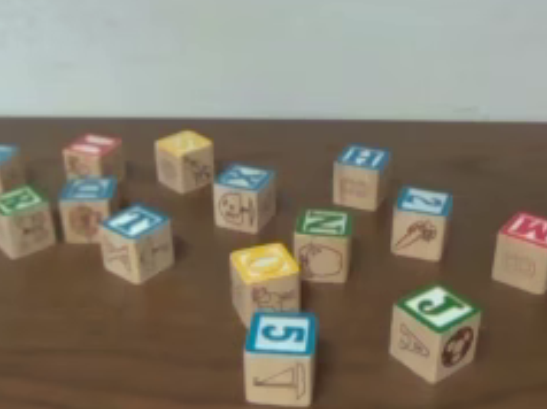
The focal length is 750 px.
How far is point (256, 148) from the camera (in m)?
0.57
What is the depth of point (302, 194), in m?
0.51
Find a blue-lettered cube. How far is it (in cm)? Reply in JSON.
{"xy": [247, 196], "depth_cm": 45.4}
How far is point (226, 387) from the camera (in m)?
0.35
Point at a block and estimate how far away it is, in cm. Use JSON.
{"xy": [435, 315], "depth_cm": 34.4}
